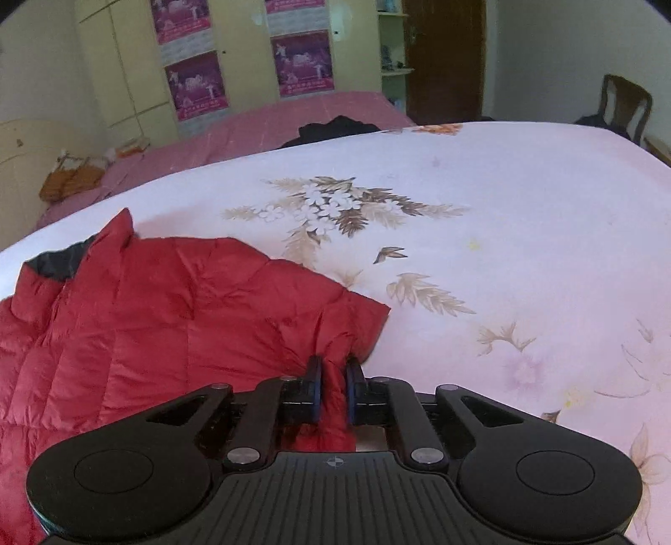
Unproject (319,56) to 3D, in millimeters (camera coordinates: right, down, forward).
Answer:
(-113, -1574, 1682)

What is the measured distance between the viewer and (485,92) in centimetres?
236.3

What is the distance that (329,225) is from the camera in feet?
0.81

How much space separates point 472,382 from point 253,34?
88.56 inches

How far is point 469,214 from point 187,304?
0.23 meters

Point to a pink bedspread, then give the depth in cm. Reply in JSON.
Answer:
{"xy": [260, 126], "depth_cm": 126.7}

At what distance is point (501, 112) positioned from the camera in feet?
7.74

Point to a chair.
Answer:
(621, 105)

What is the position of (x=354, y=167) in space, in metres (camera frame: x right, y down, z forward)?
(0.019, -0.131, 0.317)

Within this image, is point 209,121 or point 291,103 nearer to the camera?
point 291,103

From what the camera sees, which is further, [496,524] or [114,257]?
[114,257]

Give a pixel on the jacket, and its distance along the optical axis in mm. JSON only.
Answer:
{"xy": [147, 319], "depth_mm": 177}

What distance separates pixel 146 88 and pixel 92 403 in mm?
2349

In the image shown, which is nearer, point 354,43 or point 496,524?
point 496,524

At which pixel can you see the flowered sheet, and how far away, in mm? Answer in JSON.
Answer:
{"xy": [482, 252], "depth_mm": 209}

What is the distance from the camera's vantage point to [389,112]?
3.915 feet

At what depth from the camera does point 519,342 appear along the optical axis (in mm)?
157

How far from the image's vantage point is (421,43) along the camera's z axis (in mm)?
1979

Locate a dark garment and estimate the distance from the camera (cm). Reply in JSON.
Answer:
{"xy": [336, 128], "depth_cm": 86.1}

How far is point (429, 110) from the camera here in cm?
244.7

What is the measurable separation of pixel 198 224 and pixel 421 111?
2822mm

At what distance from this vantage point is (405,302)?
7.37 inches
